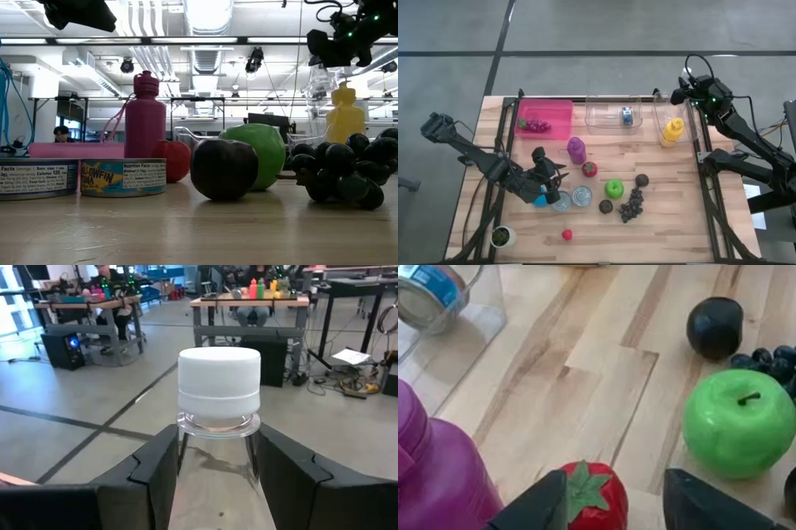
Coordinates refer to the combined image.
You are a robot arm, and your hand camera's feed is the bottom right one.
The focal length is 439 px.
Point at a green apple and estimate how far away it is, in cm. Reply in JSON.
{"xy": [741, 423], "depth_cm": 29.5}
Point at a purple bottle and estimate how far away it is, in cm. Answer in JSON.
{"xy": [399, 481], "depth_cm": 19.3}
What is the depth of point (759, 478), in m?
0.341
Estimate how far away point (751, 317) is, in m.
0.460
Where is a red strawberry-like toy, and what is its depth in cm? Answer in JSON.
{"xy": [593, 508], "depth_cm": 27.3}
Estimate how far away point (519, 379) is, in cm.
43.7
